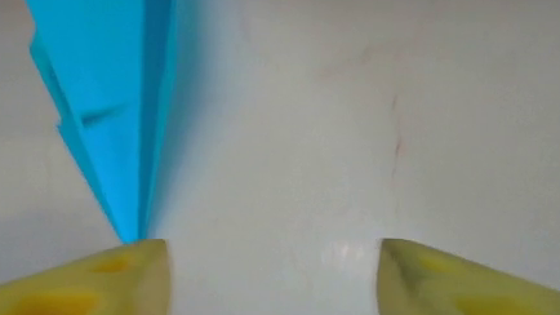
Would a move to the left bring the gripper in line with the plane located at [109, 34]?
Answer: Yes
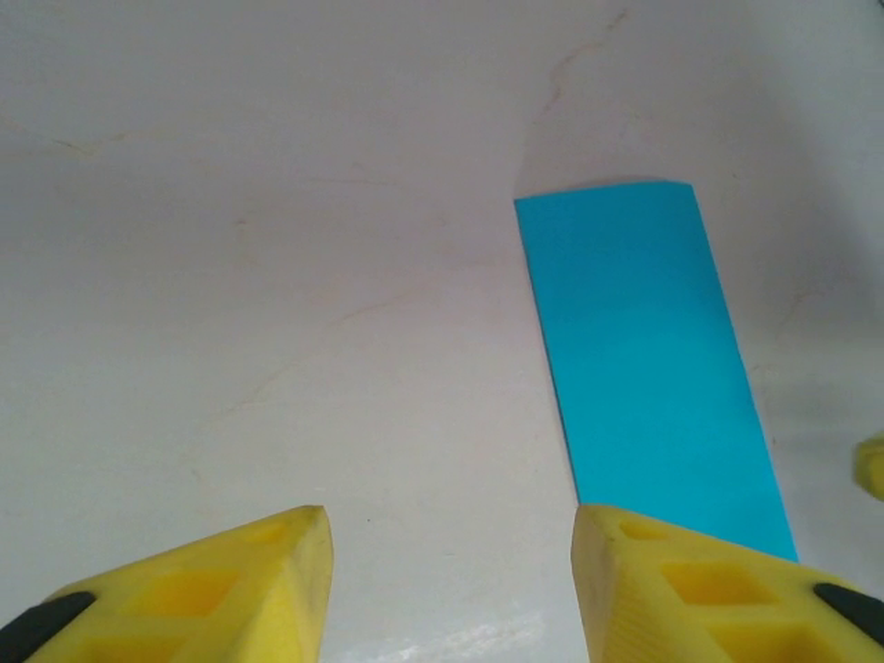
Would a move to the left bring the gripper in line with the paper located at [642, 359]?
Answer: No
